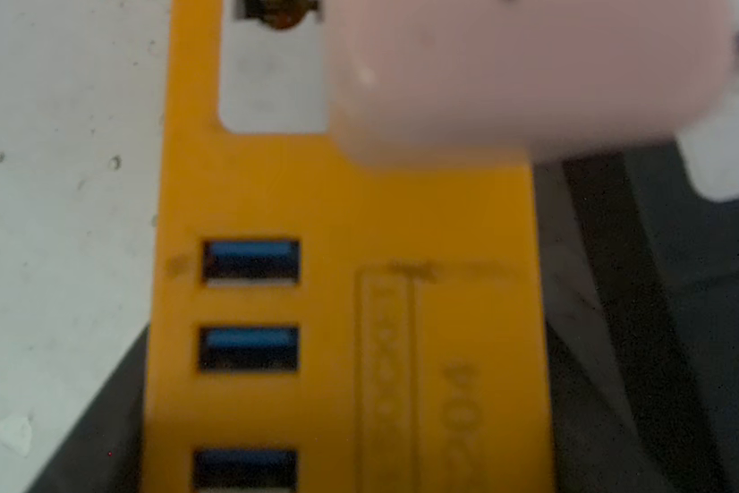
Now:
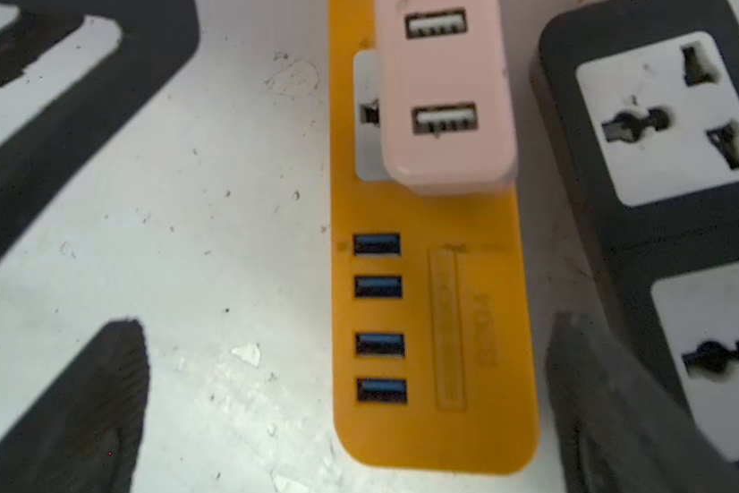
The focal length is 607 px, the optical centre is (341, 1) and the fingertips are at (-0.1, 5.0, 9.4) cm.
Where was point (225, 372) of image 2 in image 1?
out of view
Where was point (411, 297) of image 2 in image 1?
[316, 371]
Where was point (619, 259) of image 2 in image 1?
[689, 306]
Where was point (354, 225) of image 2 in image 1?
[206, 221]
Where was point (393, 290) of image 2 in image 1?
[279, 355]
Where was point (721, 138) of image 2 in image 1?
out of view
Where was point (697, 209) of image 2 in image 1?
out of view
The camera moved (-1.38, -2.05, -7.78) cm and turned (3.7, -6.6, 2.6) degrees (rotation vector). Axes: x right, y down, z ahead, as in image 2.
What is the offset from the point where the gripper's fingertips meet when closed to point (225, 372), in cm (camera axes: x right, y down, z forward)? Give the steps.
Same point in image 1: out of view, so can't triangulate
Depth ~ 18.6 cm
Right of the camera ~ -3.6 cm
Down from the camera ~ 10.7 cm
Offset = (right, down, depth) - fingertips = (-3.6, 10.7, 18.6) - (-0.1, 5.0, 9.4) = (-3.5, 5.7, 9.2) cm
If I closed now, would that point be between the fingertips? no
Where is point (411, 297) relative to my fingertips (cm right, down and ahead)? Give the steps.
Same point in image 1: (316, 371)
Lens distortion: small
Corrected for the turn = (316, 371) rotated by (-3.7, 6.6, -2.6) degrees = (405, 428)
Disparity in y = 428 - 297 = 131 px
Pixels from centre = 428 - 1 = 427 px
Depth = (focal length * move down - pixels from centre * move ahead) / disparity = (607 * (-2.05) - 427 * (-7.78)) / 131 = (-1244.35 - (-3322.06)) / 131 = 2077.71 / 131 = 15.9 cm
Right of the camera ~ 1.8 cm
Down from the camera ~ 7.3 cm
Offset = (right, down, depth) - fingertips = (1.8, 7.3, 15.9) - (-0.1, 5.0, 9.4) = (1.9, 2.3, 6.5) cm
If I closed now, would that point be between the fingertips? no
